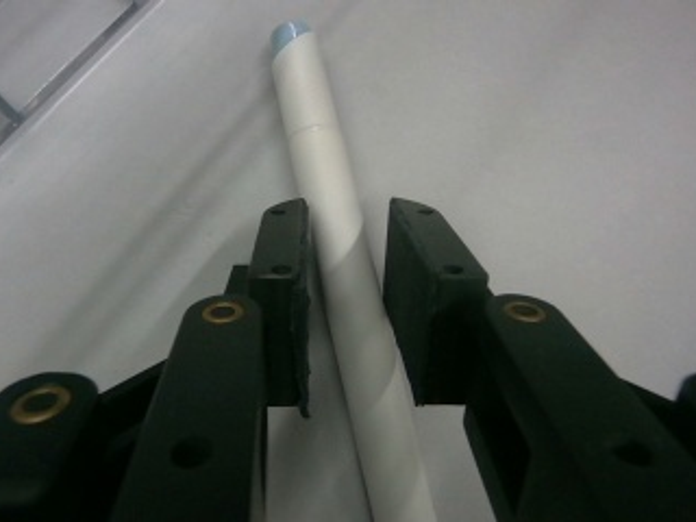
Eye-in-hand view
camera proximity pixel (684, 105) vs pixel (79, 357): pixel (79, 357)
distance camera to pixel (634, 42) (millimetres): 144
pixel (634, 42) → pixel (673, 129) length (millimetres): 28
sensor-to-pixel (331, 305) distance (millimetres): 96
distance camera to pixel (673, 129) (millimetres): 140
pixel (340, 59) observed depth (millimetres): 125
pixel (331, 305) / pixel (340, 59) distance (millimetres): 69
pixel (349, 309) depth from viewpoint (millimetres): 94
